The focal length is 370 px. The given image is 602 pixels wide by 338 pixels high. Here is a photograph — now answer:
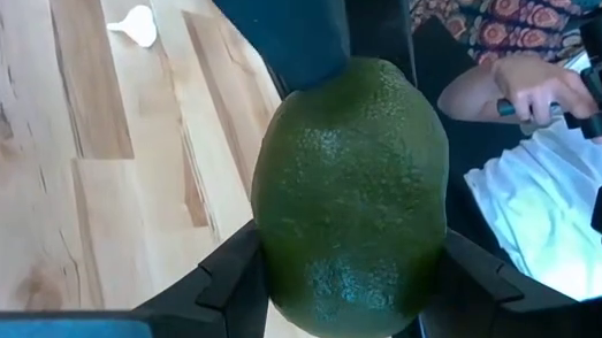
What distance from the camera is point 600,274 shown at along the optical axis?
1.962ft

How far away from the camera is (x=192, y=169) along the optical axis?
0.315 meters

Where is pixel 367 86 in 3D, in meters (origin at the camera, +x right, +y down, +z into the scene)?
(0.014, -0.018, 0.080)

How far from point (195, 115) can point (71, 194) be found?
135 mm

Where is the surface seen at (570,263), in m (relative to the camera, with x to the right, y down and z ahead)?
(0.450, 0.158, 0.607)

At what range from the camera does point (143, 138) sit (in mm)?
305

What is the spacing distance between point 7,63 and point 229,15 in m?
0.295

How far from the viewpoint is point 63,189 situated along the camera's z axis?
24.7cm

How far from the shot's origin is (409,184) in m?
0.078

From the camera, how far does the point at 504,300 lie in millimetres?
61

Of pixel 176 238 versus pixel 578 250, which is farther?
pixel 578 250

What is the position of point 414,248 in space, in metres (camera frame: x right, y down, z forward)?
(0.025, 0.018, 0.081)

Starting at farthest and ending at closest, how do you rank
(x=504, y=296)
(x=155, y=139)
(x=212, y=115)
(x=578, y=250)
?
(x=578, y=250) → (x=212, y=115) → (x=155, y=139) → (x=504, y=296)

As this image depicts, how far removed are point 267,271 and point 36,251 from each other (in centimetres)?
19.5

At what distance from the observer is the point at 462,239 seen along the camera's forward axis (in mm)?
89

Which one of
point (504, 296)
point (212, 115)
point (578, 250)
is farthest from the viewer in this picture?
point (578, 250)

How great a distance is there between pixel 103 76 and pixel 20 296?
0.620ft

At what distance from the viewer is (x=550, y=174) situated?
2.262 ft

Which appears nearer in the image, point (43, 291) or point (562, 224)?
point (43, 291)

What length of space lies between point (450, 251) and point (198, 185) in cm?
25.5

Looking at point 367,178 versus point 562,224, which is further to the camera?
point 562,224

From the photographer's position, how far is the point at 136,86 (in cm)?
33.2

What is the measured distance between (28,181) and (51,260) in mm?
56
